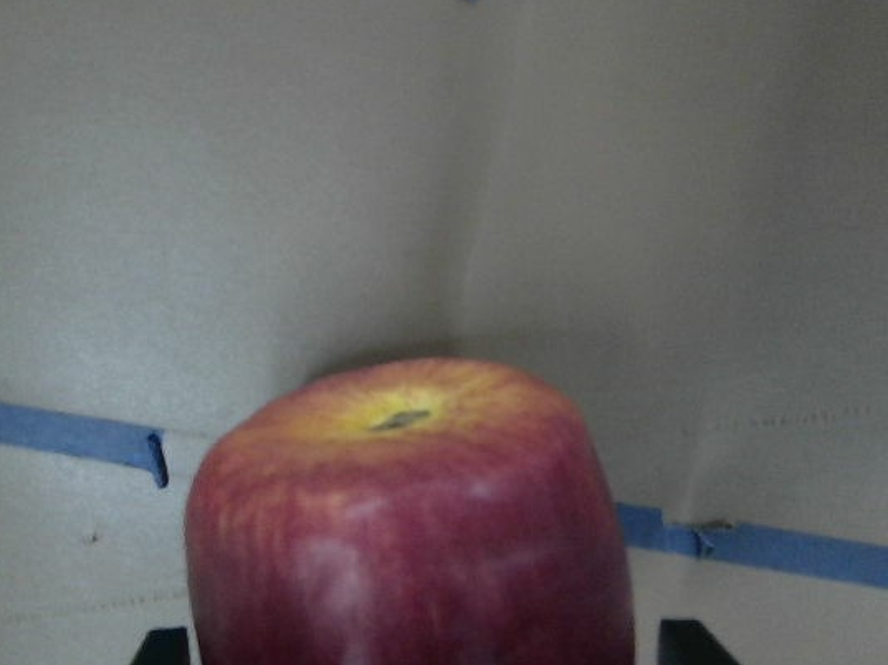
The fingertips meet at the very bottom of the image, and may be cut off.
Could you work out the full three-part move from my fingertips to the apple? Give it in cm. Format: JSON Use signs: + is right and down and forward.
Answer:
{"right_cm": -0.5, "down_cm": -3.4, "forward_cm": -4.5}
